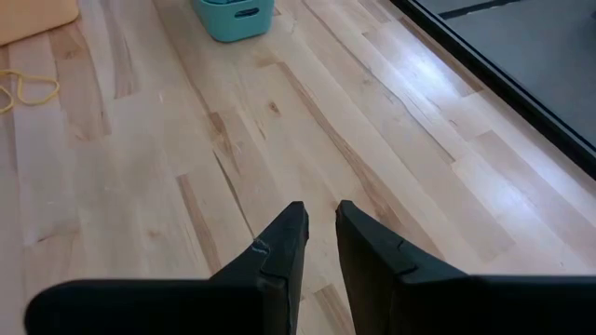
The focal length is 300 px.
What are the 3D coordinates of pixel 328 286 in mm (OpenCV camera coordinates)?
(28, 100, 252)

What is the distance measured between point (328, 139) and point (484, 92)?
0.229 meters

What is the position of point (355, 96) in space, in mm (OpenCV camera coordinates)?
(74, -86, 372)

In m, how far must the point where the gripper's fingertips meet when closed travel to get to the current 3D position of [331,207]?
0.184

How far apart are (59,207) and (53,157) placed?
5.9cm

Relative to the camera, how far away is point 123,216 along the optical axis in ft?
0.892

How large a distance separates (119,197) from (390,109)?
1.009 ft

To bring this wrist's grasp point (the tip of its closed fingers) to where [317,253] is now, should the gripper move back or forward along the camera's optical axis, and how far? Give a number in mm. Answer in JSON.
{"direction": "forward", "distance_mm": 157}

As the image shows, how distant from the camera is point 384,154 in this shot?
329mm

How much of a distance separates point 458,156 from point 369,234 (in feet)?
0.994

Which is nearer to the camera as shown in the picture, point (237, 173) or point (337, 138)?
point (237, 173)

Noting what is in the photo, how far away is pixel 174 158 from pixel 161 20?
0.795 ft

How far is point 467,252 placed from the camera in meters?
0.276

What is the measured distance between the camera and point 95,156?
0.990ft

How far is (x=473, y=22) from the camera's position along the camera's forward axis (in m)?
2.023

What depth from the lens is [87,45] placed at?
0.387m

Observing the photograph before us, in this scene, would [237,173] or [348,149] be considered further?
[348,149]

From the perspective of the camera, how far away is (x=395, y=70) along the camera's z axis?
403 millimetres

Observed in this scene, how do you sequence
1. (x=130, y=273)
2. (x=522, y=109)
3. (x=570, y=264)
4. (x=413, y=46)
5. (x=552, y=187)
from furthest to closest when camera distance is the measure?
(x=413, y=46), (x=522, y=109), (x=552, y=187), (x=570, y=264), (x=130, y=273)

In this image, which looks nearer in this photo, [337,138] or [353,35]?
[337,138]

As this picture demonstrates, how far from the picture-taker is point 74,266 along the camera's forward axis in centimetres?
24.6

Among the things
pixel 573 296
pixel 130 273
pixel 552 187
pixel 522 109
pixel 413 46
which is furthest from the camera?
pixel 413 46

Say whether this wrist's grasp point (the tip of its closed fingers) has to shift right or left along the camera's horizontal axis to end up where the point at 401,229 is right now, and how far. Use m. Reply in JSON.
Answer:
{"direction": "right", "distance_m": 0.090}

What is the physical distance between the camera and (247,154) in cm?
31.6

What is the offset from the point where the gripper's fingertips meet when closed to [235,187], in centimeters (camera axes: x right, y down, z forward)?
(-6.9, 0.2, 18.6)

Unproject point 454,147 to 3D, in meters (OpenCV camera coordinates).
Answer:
(0.180, -0.021, 0.340)

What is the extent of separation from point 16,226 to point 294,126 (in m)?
0.273
